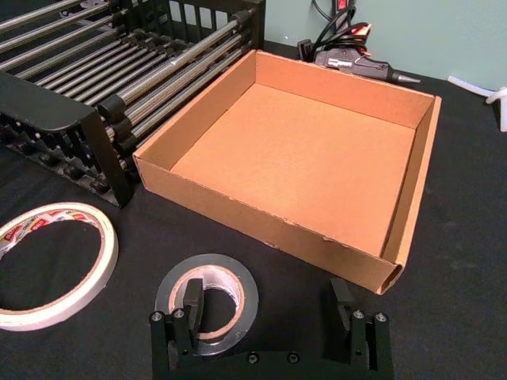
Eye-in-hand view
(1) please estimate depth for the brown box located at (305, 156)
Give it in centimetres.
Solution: The brown box located at (305, 156) sits about 29.0 centimetres away.
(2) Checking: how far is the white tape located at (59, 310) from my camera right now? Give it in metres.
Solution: It's roughly 0.186 metres from the lens.
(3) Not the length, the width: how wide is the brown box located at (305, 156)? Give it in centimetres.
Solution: About 20.2 centimetres, judging by the image.
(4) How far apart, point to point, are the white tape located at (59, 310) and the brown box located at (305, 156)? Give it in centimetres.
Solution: About 22.2 centimetres.
